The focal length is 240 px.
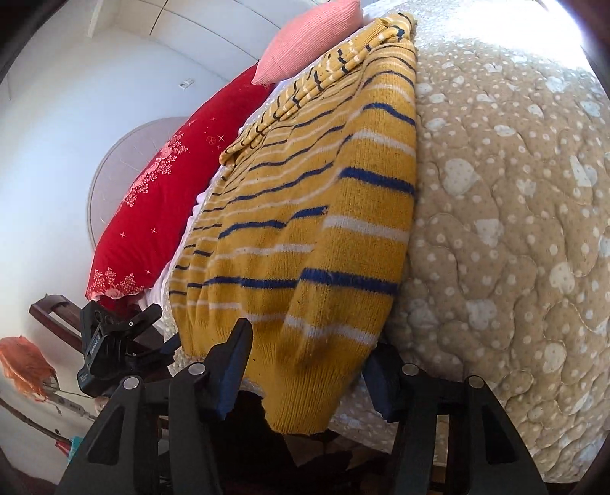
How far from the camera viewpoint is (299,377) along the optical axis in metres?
0.091

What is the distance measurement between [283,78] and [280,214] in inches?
26.29

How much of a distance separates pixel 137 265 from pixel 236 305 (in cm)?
60.1

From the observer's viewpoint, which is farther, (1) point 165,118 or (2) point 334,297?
(1) point 165,118

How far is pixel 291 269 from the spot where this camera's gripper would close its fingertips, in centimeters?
3.3

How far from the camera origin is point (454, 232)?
7.7 centimetres

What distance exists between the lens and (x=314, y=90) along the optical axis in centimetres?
23.7

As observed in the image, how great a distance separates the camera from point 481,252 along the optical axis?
2.65 inches

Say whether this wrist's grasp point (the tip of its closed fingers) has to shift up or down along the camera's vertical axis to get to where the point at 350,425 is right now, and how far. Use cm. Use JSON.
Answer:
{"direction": "down", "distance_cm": 4.9}

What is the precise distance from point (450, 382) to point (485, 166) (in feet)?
0.283

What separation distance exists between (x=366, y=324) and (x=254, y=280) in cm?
8.6

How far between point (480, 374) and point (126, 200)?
31.54 inches

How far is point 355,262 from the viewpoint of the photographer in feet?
0.286

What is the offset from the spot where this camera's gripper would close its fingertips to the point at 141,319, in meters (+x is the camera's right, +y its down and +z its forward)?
(-0.170, 0.024, 0.072)

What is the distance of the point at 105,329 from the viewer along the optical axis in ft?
0.559

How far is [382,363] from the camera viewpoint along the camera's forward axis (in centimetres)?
8.1

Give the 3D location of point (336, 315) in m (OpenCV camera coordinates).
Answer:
(0.014, 0.020, 0.087)

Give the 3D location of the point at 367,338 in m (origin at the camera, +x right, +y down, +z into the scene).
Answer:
(0.026, 0.030, 0.086)

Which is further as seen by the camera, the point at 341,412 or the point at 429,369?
the point at 341,412

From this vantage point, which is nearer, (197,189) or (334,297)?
(334,297)

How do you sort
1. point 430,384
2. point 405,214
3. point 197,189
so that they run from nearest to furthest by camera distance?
point 430,384, point 405,214, point 197,189

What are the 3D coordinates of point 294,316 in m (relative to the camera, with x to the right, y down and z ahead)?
(-0.002, 0.023, 0.096)

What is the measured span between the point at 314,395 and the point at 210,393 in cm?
4.4

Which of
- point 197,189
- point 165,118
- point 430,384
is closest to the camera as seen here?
point 430,384

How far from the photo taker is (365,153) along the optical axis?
0.297 feet

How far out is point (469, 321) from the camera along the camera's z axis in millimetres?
69

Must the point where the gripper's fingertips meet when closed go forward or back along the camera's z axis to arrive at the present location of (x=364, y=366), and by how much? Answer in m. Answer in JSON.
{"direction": "back", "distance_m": 0.038}
